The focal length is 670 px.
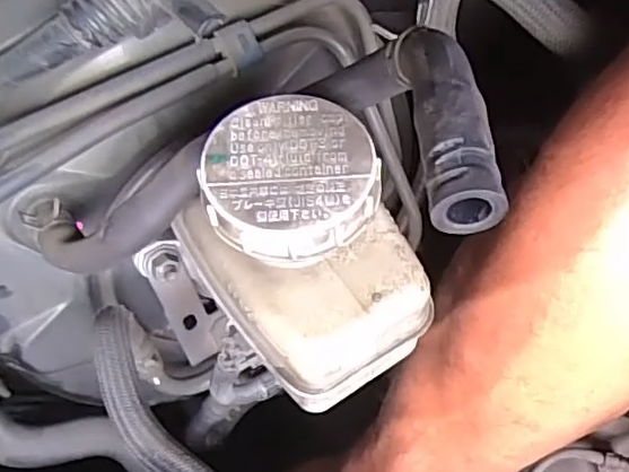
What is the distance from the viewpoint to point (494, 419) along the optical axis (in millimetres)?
259

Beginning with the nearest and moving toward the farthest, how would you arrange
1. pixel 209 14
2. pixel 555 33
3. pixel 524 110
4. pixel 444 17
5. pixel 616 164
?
pixel 616 164, pixel 209 14, pixel 555 33, pixel 444 17, pixel 524 110

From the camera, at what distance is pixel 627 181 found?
19.5 cm

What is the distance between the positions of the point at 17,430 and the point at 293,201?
27.0cm

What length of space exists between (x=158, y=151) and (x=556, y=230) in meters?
0.173

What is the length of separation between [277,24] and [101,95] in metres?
0.079

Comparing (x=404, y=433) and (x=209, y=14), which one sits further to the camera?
(x=404, y=433)

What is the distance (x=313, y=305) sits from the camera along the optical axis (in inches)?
8.57

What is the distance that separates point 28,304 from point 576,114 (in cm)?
24.6

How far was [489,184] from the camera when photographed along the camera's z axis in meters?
0.142

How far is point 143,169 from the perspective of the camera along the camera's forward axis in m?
0.298

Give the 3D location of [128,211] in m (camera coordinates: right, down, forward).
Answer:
(-0.067, -0.009, 0.242)

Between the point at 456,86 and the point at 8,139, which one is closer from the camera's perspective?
the point at 456,86

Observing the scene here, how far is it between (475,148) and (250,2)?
183 mm

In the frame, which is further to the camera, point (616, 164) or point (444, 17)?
point (444, 17)

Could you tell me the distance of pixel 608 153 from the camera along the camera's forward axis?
0.649 feet

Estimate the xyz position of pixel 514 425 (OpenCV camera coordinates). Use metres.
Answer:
(0.076, 0.072, 0.258)

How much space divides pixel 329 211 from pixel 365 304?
3.7cm

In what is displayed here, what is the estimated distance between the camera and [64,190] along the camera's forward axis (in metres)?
0.284

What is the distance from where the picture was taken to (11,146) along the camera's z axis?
0.250m

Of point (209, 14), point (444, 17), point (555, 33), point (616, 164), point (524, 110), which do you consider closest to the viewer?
point (616, 164)

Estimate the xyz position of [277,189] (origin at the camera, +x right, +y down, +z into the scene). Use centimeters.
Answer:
(-1.1, -1.4, 20.2)

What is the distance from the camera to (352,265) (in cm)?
22.5
